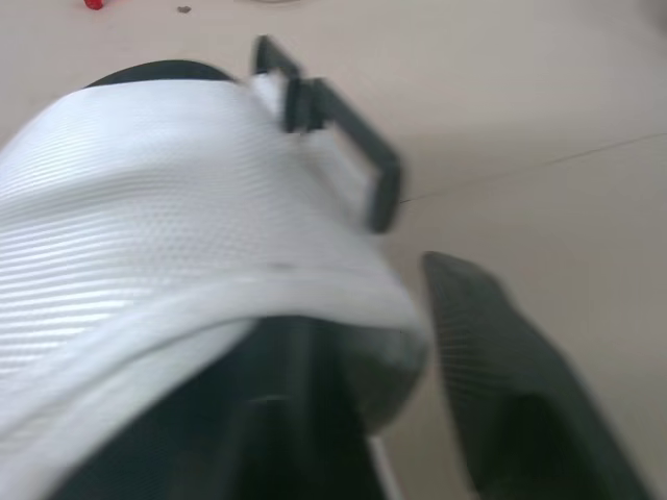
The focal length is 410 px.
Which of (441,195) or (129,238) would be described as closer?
(129,238)

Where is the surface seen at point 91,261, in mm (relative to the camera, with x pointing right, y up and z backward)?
(-41, -3, -68)

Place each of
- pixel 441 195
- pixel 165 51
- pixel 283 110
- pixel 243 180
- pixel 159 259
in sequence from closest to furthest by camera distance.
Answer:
1. pixel 159 259
2. pixel 243 180
3. pixel 283 110
4. pixel 441 195
5. pixel 165 51

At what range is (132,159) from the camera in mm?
87

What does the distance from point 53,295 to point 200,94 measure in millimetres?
69

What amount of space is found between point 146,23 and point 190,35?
0.094 feet

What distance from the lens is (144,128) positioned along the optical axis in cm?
9.5

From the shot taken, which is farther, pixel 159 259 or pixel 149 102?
pixel 149 102

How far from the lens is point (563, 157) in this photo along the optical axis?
160mm

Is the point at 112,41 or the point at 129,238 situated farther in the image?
the point at 112,41

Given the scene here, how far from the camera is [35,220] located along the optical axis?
7.8cm

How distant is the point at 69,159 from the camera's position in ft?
0.292

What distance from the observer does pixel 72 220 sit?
0.076m

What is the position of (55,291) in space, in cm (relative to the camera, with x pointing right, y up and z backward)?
(-4.5, -0.7, -6.5)

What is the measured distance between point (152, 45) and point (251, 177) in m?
0.162

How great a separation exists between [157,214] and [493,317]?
6.1 centimetres

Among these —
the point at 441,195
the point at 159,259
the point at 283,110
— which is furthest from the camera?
the point at 441,195

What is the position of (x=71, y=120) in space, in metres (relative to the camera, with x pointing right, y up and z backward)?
(-0.069, 0.032, -0.106)

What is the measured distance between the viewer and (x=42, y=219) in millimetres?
78

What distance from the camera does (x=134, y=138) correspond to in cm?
9.2

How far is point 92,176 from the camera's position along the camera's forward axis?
8.4 centimetres

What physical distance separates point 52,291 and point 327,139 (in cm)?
7.5

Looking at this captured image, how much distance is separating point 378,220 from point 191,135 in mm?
51
